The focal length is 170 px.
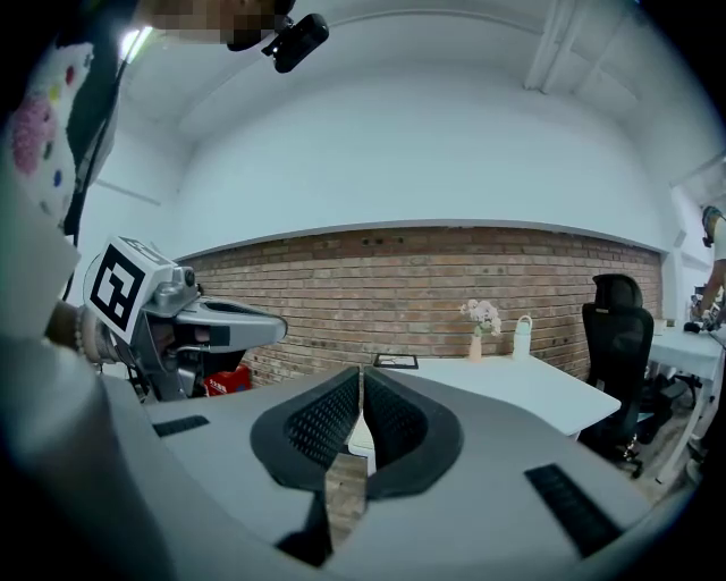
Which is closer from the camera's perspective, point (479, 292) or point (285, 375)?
point (479, 292)

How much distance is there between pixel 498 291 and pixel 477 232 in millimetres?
333

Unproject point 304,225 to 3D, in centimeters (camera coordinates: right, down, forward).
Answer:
(-31.7, -32.1, 85.8)

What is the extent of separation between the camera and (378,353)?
2.870 ft

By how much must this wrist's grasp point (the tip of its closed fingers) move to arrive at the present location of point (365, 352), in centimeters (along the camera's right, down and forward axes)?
(1.6, 30.7, 78.3)

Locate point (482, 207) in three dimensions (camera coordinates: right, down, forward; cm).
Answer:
(56.2, -37.3, 67.9)

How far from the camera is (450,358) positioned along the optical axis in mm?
792

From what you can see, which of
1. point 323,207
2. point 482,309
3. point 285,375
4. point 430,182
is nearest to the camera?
point 482,309

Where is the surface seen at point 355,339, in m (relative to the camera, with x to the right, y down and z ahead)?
(-0.047, 0.295, 0.907)

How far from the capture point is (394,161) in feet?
2.558

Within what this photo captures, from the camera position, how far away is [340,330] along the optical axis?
927 millimetres

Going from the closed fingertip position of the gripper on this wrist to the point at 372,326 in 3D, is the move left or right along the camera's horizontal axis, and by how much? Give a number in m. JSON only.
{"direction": "right", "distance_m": 0.051}

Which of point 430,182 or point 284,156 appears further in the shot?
point 284,156

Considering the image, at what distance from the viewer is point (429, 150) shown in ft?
2.445

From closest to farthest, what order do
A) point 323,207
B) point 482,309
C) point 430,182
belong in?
1. point 482,309
2. point 430,182
3. point 323,207

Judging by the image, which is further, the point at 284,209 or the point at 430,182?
the point at 284,209

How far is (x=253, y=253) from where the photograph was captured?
1.104 metres

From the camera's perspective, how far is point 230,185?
3.423 ft

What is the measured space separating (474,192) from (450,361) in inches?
32.77

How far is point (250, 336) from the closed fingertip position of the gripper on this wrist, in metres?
0.107

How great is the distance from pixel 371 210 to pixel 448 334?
28.60 inches

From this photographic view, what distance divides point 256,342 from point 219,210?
1.517 metres

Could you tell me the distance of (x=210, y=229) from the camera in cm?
106.0

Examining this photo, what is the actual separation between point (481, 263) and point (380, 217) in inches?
22.64

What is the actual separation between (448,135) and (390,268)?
84.5 centimetres

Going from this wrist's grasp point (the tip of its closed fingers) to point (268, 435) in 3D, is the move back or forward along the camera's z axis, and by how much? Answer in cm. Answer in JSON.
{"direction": "back", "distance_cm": 6.6}

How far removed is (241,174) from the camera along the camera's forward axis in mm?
1025
